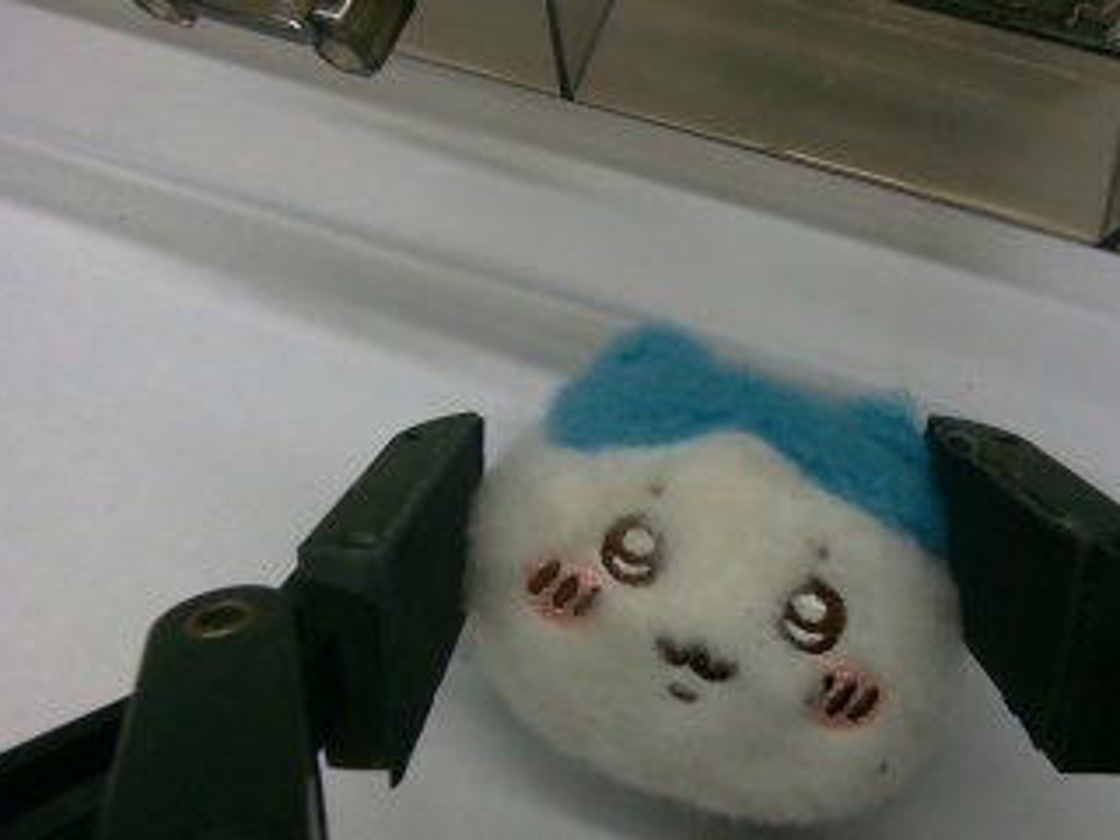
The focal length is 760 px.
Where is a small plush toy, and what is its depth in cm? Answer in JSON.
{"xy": [712, 593], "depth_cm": 7.0}
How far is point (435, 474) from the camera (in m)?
0.076
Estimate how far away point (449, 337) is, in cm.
13.0
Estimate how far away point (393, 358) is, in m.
0.128
